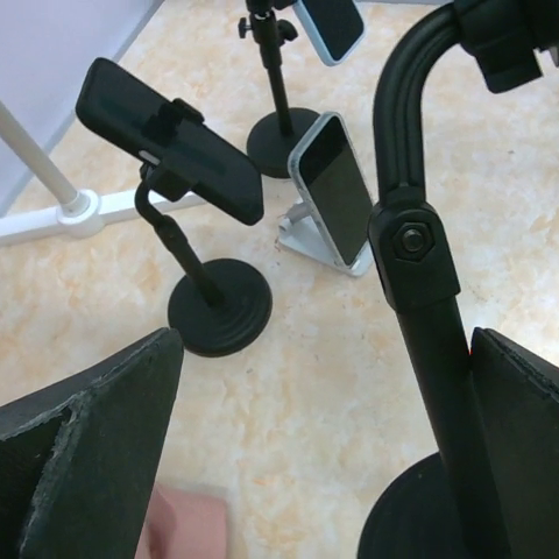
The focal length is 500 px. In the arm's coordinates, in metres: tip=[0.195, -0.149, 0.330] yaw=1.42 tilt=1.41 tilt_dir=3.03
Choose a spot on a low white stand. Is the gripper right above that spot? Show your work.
Low white stand: pixel (308, 241)
Going straight down, the gripper lands at: (401, 495)
Gap right in the picture ≈ -0.082 m
Gap up in the picture ≈ 0.262 m
Picture right, in the arm's axes = (cos(yaw), sin(yaw)) = (cos(1.42), sin(1.42)) = (0.150, 0.989)
Picture up, in the arm's axes = (-sin(yaw), cos(yaw)) = (-0.989, 0.150)
Move = gap right * picture right + gap up * picture up = -0.082 * (0.150, 0.989) + 0.262 * (-0.989, 0.150) = (-0.271, -0.042) m
Goal = tip + move = (0.195, -0.149) + (-0.271, -0.042) = (-0.076, -0.191) m
Length of the move = sqrt((-0.271)^2 + (-0.042)^2) = 0.274 m
Lined up (within 0.02 m)? 0.274 >= 0.02, so no
